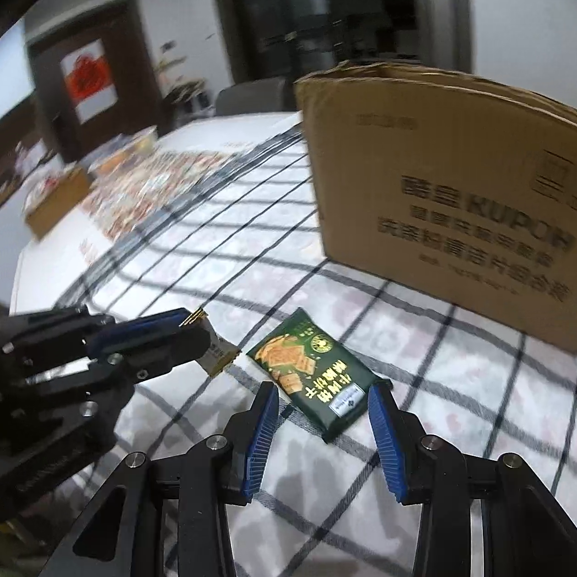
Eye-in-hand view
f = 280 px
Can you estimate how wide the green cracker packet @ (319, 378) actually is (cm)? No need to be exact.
Roughly 5 cm.
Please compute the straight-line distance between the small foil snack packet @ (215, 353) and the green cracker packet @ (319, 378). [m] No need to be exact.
Looks like 0.06 m.
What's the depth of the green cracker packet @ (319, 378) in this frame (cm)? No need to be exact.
Its depth is about 17 cm.
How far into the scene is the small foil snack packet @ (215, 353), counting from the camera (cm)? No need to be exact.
14 cm or so.
